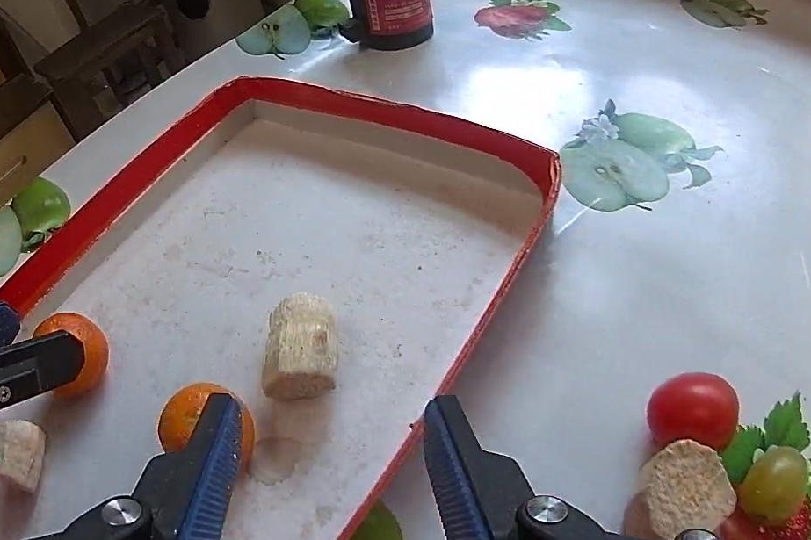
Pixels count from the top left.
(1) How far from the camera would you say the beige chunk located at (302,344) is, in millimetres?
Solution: Around 189 millimetres.
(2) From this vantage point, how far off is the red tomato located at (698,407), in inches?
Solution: 5.6 inches.
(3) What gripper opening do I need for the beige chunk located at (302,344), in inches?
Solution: Somewhere near 1.0 inches.
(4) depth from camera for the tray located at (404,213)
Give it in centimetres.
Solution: Around 25.4 centimetres.
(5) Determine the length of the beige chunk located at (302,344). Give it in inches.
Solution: around 1.6 inches
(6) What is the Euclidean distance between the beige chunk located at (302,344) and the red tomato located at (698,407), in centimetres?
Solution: ~13.8 centimetres
